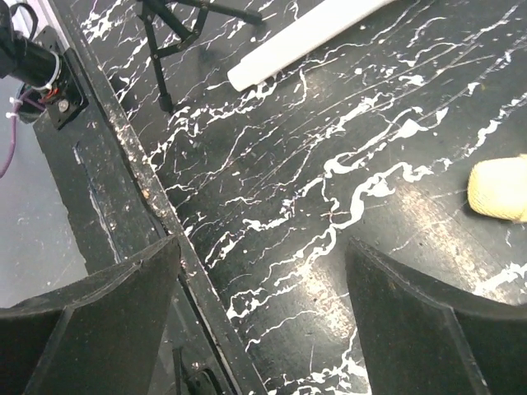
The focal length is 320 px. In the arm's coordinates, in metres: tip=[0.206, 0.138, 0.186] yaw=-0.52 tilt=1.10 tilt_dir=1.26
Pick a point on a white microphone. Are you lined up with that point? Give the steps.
White microphone: pixel (332, 16)
Going straight down, the gripper lands at: (332, 255)
Error right in the image: about 0.016 m
Error up in the image: about 0.229 m
Image right, in the arm's axes = (cos(yaw), sin(yaw)) = (cos(-0.52), sin(-0.52)) = (0.868, -0.497)
Image up, in the arm's axes = (-sin(yaw), cos(yaw)) = (0.497, 0.868)
Move = error right * image right + error up * image up = 0.016 * (0.868, -0.497) + 0.229 * (0.497, 0.868) = (0.128, 0.191) m
Goal = tip + move = (0.206, 0.138) + (0.128, 0.191) = (0.334, 0.329) m
Length of the move = sqrt(0.128^2 + 0.191^2) = 0.230 m
Lined up (within 0.02 m)? 0.230 >= 0.02, so no
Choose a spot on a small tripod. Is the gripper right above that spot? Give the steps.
Small tripod: pixel (251, 18)
Going straight down, the gripper lands at: (332, 255)
Error right in the image: about -0.079 m
Error up in the image: about 0.273 m
Image right, in the arm's axes = (cos(yaw), sin(yaw)) = (cos(-0.52), sin(-0.52)) = (0.868, -0.497)
Image up, in the arm's axes = (-sin(yaw), cos(yaw)) = (0.497, 0.868)
Move = error right * image right + error up * image up = -0.079 * (0.868, -0.497) + 0.273 * (0.497, 0.868) = (0.067, 0.276) m
Goal = tip + move = (0.206, 0.138) + (0.067, 0.276) = (0.273, 0.414) m
Length of the move = sqrt(0.067^2 + 0.276^2) = 0.284 m
Lined up (within 0.02 m)? 0.284 >= 0.02, so no
